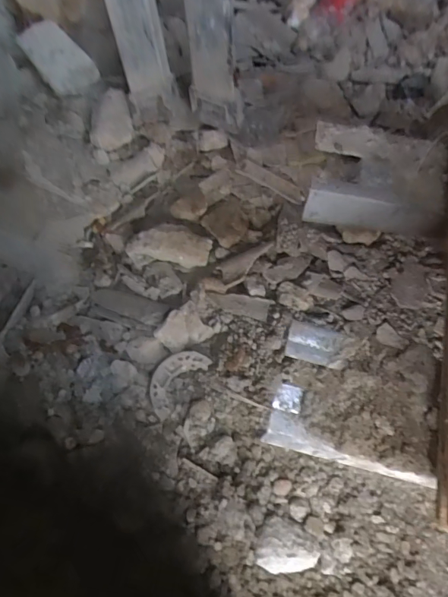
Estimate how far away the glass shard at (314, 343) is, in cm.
27.7
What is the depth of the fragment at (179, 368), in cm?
56.7
